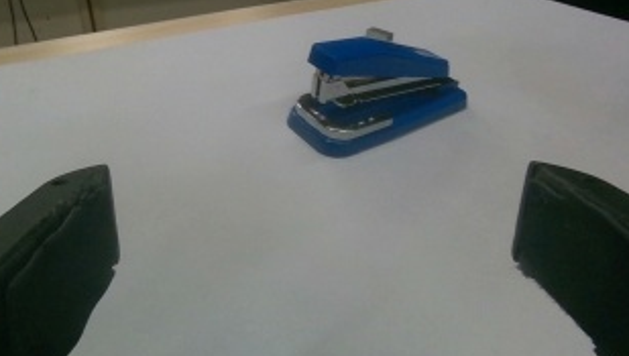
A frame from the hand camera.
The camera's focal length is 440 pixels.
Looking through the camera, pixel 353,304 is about 19.2 cm away.
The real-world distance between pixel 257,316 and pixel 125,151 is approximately 13.8 cm.
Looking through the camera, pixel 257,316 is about 18.2 cm away.
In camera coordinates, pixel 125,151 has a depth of 25.6 cm.
